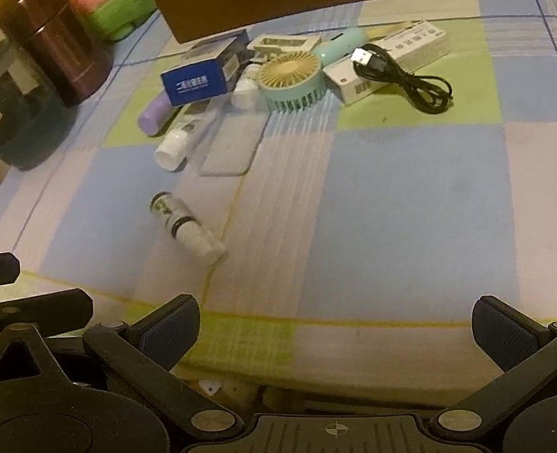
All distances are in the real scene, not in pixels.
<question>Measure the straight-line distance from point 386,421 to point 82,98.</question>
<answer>Looks like 64.5 centimeters.</answer>
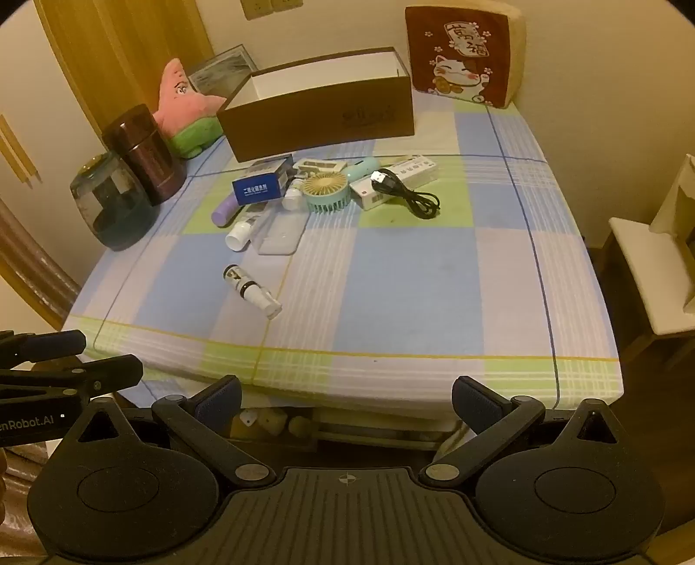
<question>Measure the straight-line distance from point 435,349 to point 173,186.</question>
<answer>Looks like 57.2 centimeters.</answer>
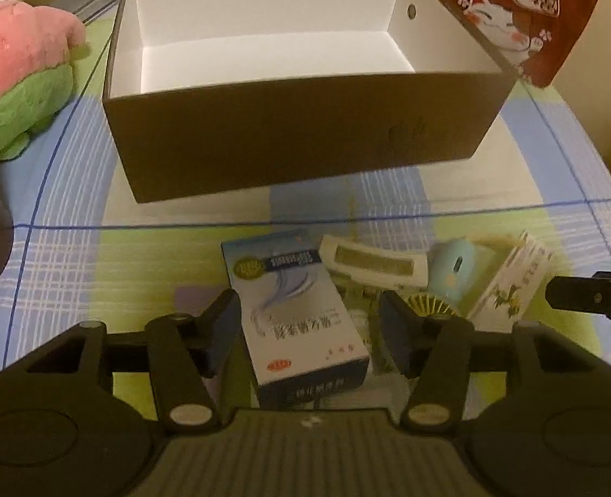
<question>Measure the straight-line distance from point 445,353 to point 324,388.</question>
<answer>Looks like 15.4 centimeters.</answer>
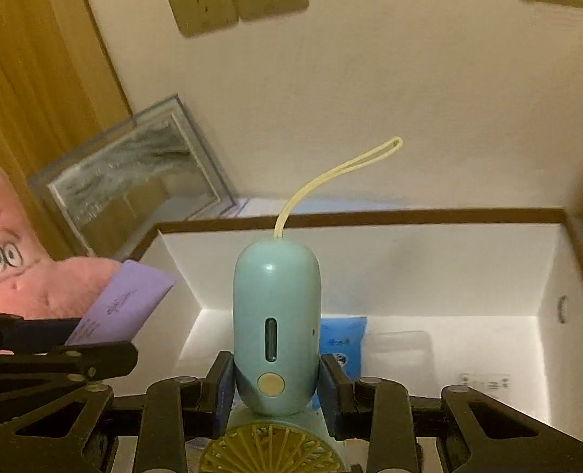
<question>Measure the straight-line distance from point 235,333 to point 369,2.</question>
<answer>Looks like 35.9 centimeters.</answer>
